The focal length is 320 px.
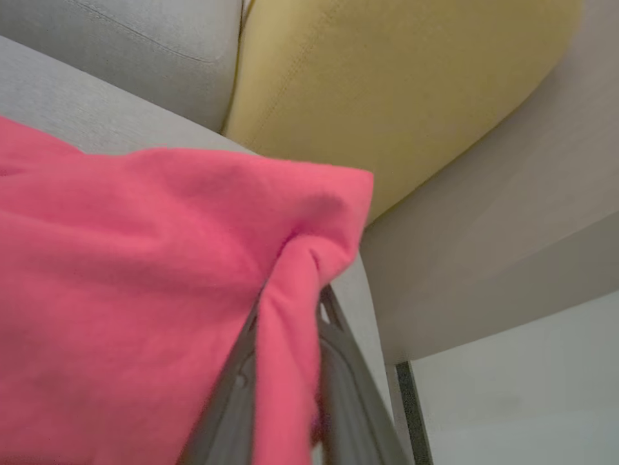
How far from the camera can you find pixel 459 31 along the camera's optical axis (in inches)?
13.83

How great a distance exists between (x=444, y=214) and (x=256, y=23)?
1.383ft

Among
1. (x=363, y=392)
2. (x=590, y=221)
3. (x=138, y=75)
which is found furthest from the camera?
(x=138, y=75)

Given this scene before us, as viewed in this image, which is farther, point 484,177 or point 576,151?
point 484,177

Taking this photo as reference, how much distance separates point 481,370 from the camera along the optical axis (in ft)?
1.895

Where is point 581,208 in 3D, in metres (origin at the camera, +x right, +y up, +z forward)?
(0.298, 0.026, 0.360)

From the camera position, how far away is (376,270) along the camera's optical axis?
0.577 meters

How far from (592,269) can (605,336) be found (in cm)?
12.8

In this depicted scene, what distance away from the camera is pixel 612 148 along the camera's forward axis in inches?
13.84

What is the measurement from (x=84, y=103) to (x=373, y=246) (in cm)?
47.5

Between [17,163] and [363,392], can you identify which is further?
[17,163]

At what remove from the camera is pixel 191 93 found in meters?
0.451

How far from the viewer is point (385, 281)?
55.5 centimetres

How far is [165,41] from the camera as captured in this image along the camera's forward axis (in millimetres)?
418

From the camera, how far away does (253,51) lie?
0.482m

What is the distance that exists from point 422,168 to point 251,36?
33.8 cm

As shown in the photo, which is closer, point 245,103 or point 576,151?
point 576,151

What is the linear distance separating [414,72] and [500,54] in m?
0.095

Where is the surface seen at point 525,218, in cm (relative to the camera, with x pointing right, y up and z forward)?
(26.6, 1.7, 40.4)

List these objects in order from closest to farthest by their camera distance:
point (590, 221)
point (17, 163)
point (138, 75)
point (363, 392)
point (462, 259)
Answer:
1. point (363, 392)
2. point (17, 163)
3. point (590, 221)
4. point (138, 75)
5. point (462, 259)

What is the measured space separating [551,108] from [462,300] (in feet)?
0.897

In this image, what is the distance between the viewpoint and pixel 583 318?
1.599 ft

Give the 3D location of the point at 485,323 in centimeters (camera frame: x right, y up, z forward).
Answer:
(29.8, -15.5, 54.1)
